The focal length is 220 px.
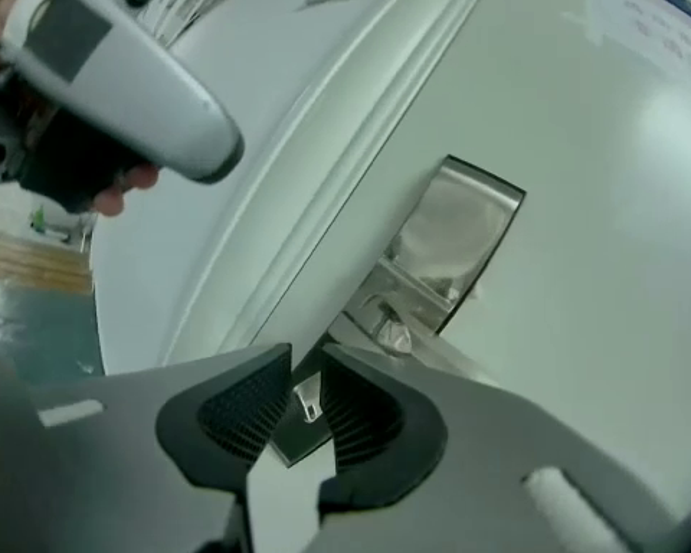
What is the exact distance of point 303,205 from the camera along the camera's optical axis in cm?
20.2

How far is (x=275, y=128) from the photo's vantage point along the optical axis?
0.237 meters

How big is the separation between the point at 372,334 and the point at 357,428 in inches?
3.11

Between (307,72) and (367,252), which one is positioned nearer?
(367,252)

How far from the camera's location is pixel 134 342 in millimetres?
363

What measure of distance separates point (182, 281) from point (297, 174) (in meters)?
0.261

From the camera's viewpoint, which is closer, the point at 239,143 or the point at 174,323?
the point at 239,143

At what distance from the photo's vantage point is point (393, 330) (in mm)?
154

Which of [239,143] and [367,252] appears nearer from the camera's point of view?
[239,143]

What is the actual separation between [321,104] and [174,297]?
36.4 cm

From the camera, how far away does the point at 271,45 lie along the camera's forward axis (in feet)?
0.842

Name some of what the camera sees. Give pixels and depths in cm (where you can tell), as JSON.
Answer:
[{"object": "small silvery key", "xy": [305, 402]}, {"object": "upright steel lock", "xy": [455, 234], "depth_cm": 14.6}]

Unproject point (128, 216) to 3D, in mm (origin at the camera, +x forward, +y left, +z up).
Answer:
(303, 445, 108)

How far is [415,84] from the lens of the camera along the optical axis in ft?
0.544

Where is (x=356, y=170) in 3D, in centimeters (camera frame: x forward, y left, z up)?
(18.8, -1.2, 9.7)

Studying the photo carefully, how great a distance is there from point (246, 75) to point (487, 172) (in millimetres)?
433

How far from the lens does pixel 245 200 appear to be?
21.2cm

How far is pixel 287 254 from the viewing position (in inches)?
8.25
